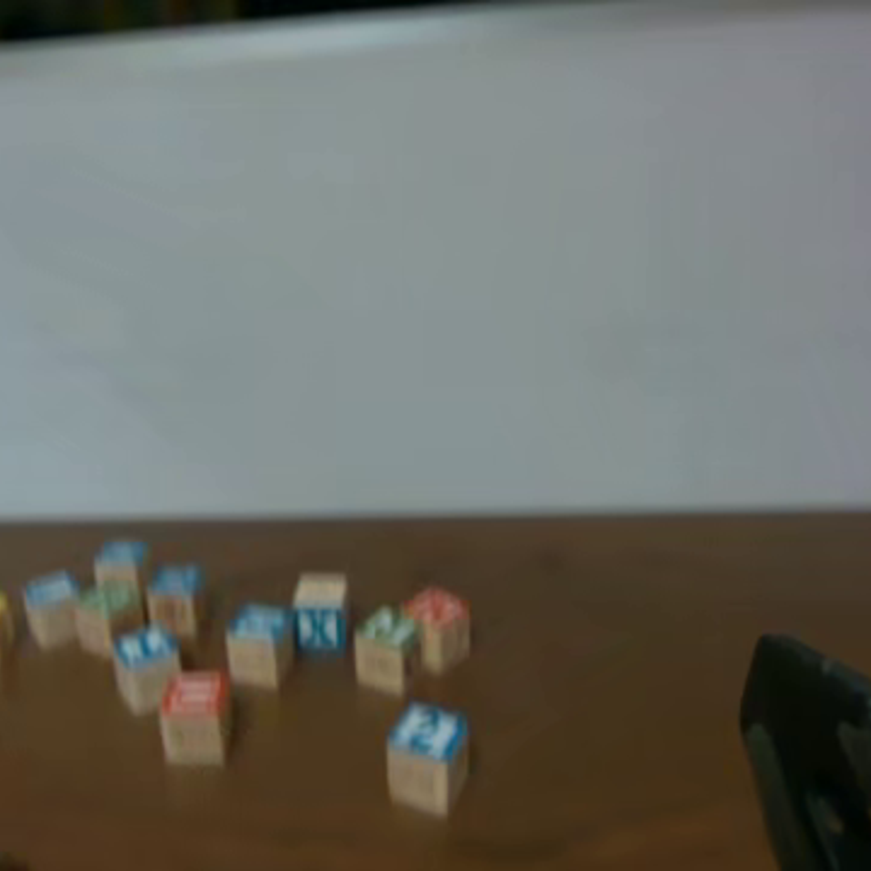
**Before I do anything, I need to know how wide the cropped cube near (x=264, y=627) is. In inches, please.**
1.4 inches

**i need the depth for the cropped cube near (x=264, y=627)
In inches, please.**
17.8 inches

